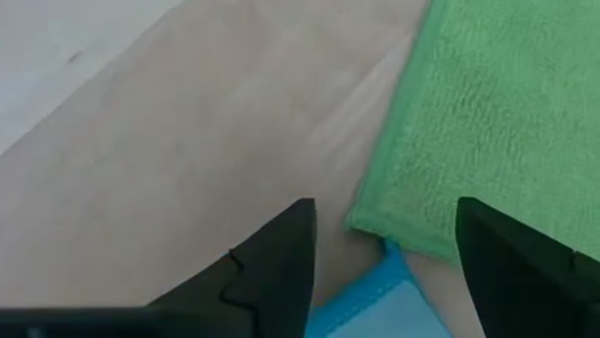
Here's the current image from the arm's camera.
### What depth does the camera see point x=447, y=161 at? Measure in metres.
The z-distance from the camera to point x=447, y=161 is 0.116m.

### Depth estimate for point x=128, y=72, please. Measure in metres.
The estimated depth of point x=128, y=72 from the camera is 0.109m.

### Based on this photo, what's the distance between point x=544, y=298 and point x=447, y=161? Measure in metres.
From point x=544, y=298 to point x=447, y=161 it is 0.057m.

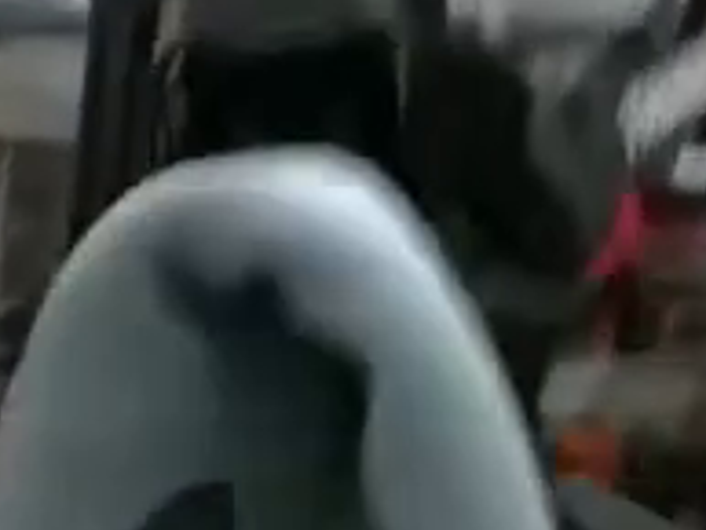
### What depth does the camera see point x=385, y=290 at? Measure in metres.
The z-distance from the camera to point x=385, y=290 is 0.093m.

### Depth estimate for point x=224, y=436, please. Measure in metres.
The estimated depth of point x=224, y=436 from the camera is 0.100m.

### Based on this photo, what's the distance between point x=268, y=455 and point x=385, y=290? Measure in metres.
From point x=268, y=455 to point x=385, y=290 it is 0.019m.

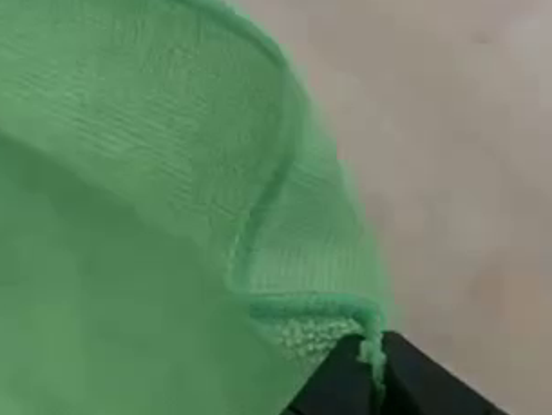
### What depth does the camera see point x=245, y=187 at? Measure in metres.
The z-distance from the camera to point x=245, y=187 is 0.181m.

### Depth estimate for point x=149, y=296, please. Measure in metres.
The estimated depth of point x=149, y=296 from the camera is 0.179m.

### Based on this photo, what's the distance between point x=136, y=267 and point x=11, y=388? Measure in metres.
From point x=136, y=267 to point x=11, y=388 it is 0.051m.

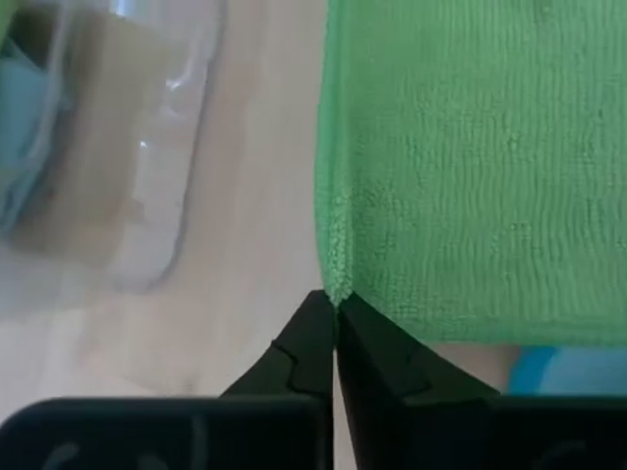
### What depth does the camera see point x=308, y=246 at? Measure in metres.
The z-distance from the camera to point x=308, y=246 is 0.153m.

### Depth estimate for point x=0, y=67, please. Measure in metres.
The estimated depth of point x=0, y=67 from the camera is 0.179m.

### Based on this photo, what's the distance between point x=101, y=82 and point x=93, y=158? Measure in metres.
From point x=101, y=82 to point x=93, y=158 it is 0.038m.

